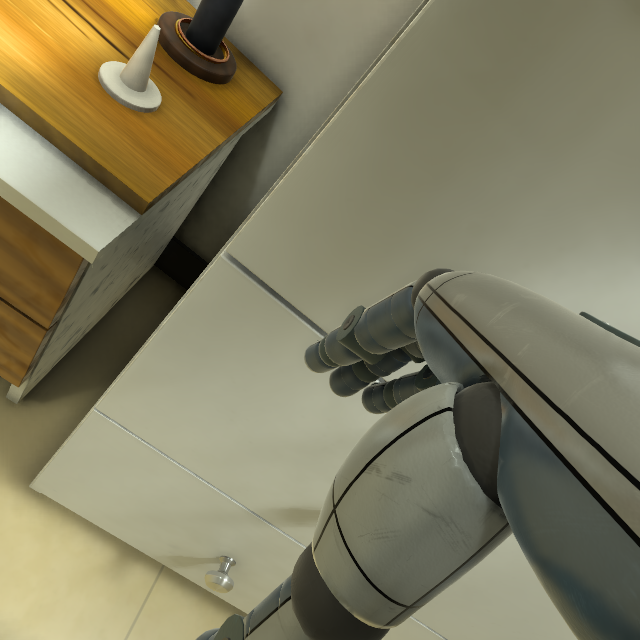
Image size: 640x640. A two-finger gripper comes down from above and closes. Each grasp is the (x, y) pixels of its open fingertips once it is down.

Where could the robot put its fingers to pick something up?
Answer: [[126, 43], [163, 67]]

